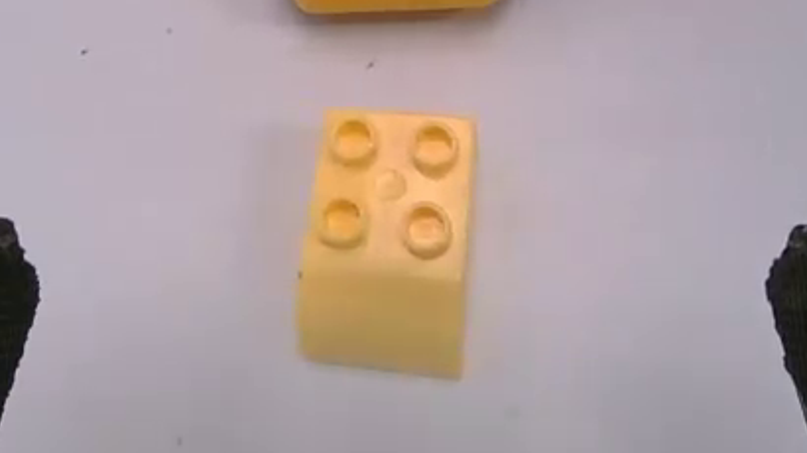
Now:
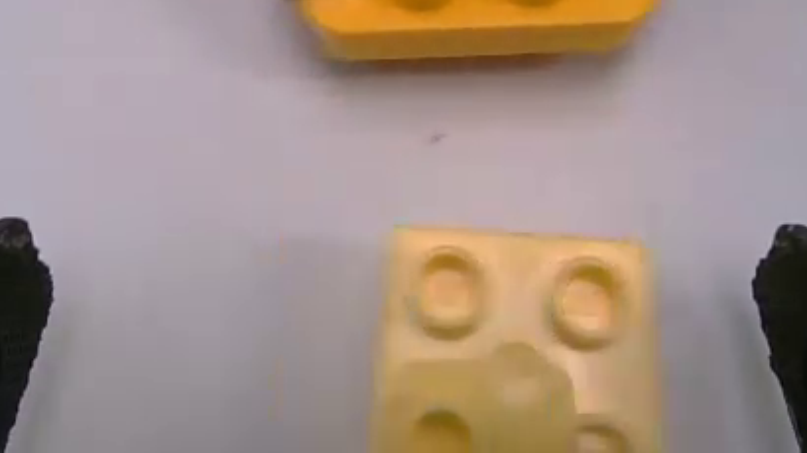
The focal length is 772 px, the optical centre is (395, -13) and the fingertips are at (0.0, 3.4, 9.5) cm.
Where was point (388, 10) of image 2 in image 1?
out of view
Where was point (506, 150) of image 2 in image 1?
[414, 71]
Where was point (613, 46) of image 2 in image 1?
[485, 3]
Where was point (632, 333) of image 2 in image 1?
[459, 166]
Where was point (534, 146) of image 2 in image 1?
[432, 68]
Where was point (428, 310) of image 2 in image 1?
[339, 151]
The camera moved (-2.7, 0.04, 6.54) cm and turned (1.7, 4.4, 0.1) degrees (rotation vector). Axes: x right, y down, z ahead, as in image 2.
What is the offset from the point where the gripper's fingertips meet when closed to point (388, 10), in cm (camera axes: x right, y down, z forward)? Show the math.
In image 1: out of view, so can't triangulate
Estimated depth ≈ 11.4 cm
Right of the camera = (x − centre x) × depth / focal length = (388 − 395) × 11.4 / 772 = -0.1 cm
Down from the camera = (y − centre y) × depth / focal length = (10 − (-13)) × 11.4 / 772 = 0.3 cm
Offset = (right, down, depth) − fingertips = (-0.1, 0.3, 11.4) − (0.0, 3.4, 9.5) = (-0.1, -3.1, 1.9) cm
Between the fingers? no
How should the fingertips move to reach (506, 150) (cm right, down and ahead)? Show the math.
In image 1: (414, 71)
Lens distortion: small
Without the rotation = (414, 71) rotated by (-1.7, -4.4, -0.1) degrees = (355, 94)
Disparity in x = 355 − 506 = -151 px
Pixels from centre = 355 − 395 = -40 px
Depth = (focal length × move right − pixels from centre × move ahead) / disparity = (772 × (-2.7) − (-40) × 6.54) / (-151) = (-2084.4 − (-261.6)) / (-151) = -1822.8 / (-151) = 12.1 cm
Right of the camera = (x − centre x) × depth / focal length = (506 − 395) × 12.1 / 772 = 1.7 cm
Down from the camera = (y − centre y) × depth / focal length = (150 − (-13)) × 12.1 / 772 = 2.6 cm
Offset = (right, down, depth) − fingertips = (1.7, 2.6, 12.1) − (0.0, 3.4, 9.5) = (1.7, -0.8, 2.6) cm
Between the fingers? no
